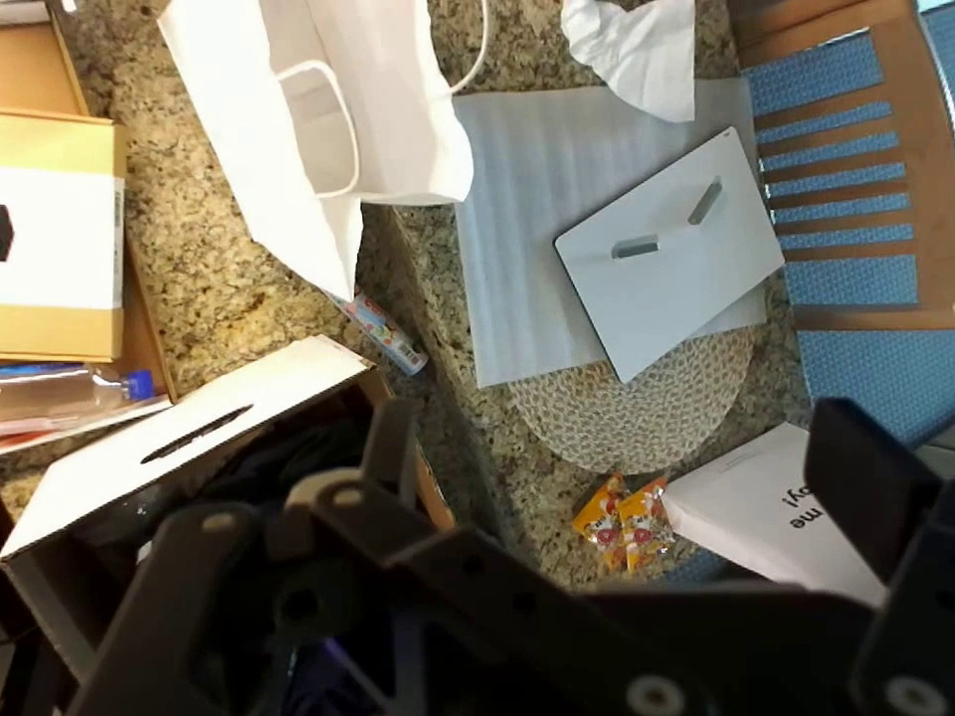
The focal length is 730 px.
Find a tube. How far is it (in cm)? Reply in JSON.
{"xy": [383, 334], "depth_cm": 86.9}
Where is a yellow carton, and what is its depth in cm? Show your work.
Position in the image: (24, 148)
Opposite edges: (22, 360), (24, 111)
Size in pixels = sqrt((24 - 22)^2 + (360 - 111)^2) = 249 px
Physical size: about 23.6 cm
Depth = focal length * physical size / size in pixels = 730 * 23.6 / 249 = 69.2 cm
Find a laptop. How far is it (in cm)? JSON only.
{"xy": [671, 253], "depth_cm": 89.6}
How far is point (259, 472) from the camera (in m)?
0.700
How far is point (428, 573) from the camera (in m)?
0.090
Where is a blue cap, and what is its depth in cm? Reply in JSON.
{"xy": [140, 386], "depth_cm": 75.1}
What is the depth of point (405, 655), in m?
0.099
